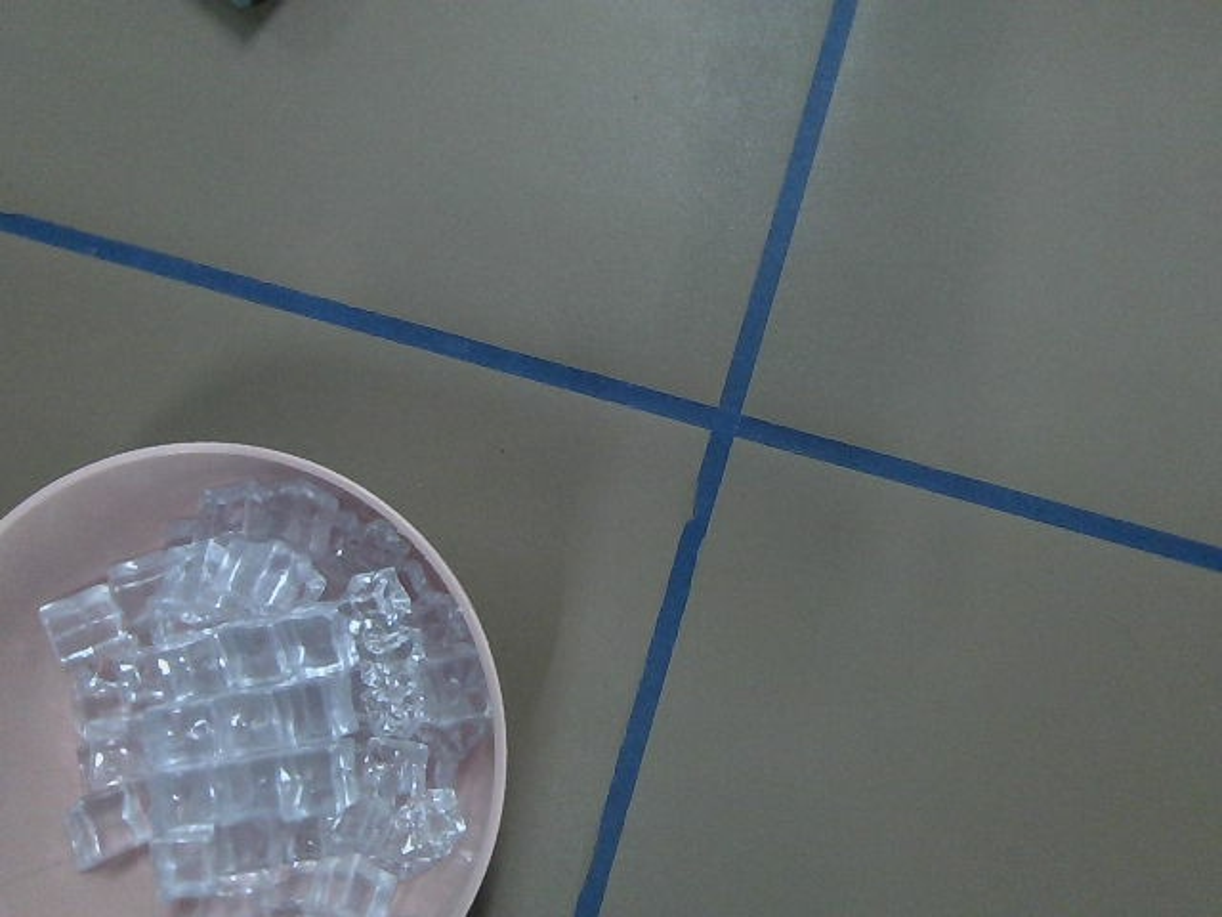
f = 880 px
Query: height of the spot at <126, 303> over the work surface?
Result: Its height is 0.0cm.
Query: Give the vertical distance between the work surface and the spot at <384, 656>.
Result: It's 5.7cm up.
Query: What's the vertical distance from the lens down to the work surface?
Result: It's 38.0cm up.
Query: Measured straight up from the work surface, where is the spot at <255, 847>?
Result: Its height is 5.7cm.
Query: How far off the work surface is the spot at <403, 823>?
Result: It's 5.4cm up.
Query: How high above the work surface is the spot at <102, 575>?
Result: It's 4.6cm up.
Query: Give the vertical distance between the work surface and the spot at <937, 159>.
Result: Its height is 0.0cm.
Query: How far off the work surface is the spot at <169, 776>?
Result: Its height is 5.8cm.
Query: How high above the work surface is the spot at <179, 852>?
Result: It's 5.8cm up.
